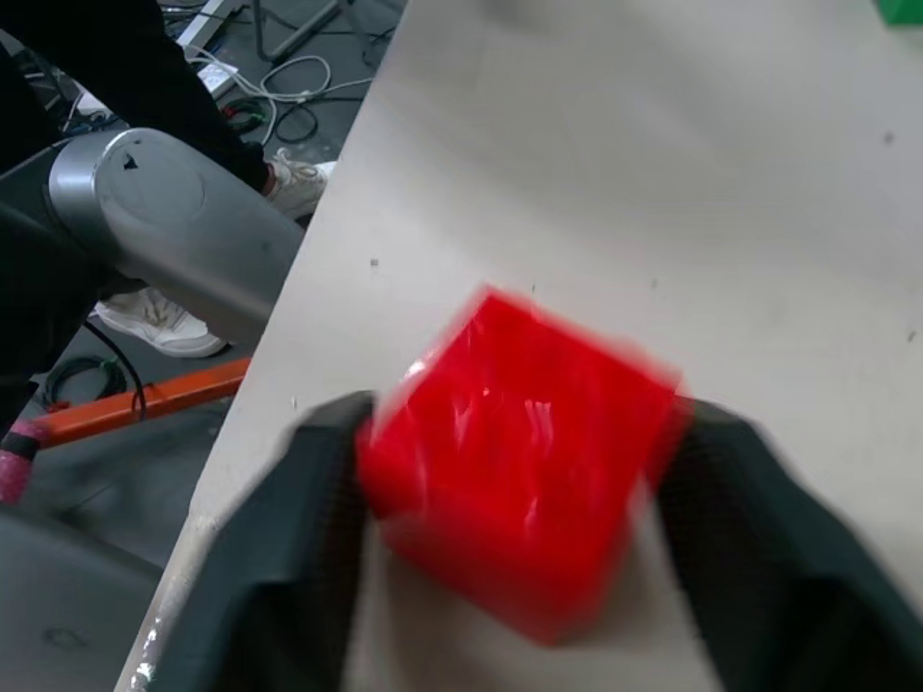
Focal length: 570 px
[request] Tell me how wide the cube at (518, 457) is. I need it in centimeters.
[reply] Something like 3.3 centimeters.
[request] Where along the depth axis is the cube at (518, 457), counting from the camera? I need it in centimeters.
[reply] I'd say 7.3 centimeters.
